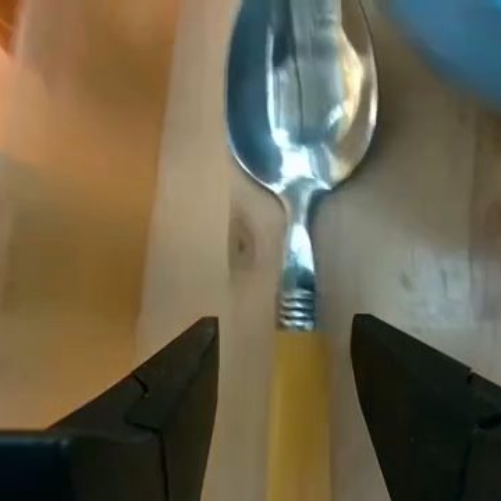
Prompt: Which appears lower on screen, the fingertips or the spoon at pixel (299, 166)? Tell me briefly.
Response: The fingertips are lower in the camera image.

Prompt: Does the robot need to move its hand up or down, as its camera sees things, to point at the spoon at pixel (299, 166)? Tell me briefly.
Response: Head up to aim at the spoon at pixel (299, 166).

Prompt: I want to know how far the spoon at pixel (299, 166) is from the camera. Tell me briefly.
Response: 4.6 inches.

